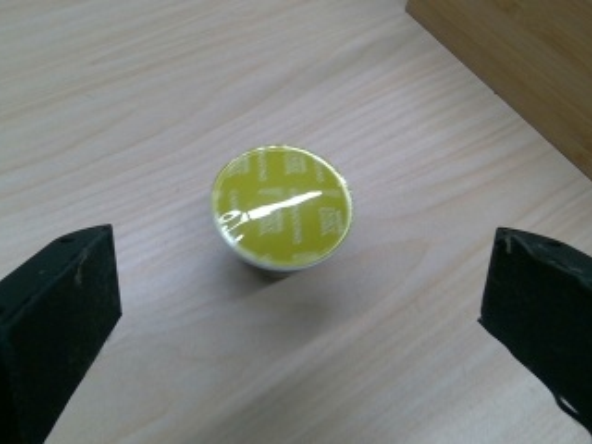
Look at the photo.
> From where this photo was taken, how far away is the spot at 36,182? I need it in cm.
18.4 cm
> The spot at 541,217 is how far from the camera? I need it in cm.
19.7 cm
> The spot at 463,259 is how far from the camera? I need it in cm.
18.2 cm
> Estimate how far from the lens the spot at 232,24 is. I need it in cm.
25.1 cm
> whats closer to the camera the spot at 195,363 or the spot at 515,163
the spot at 195,363
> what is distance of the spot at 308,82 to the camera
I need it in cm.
23.0 cm
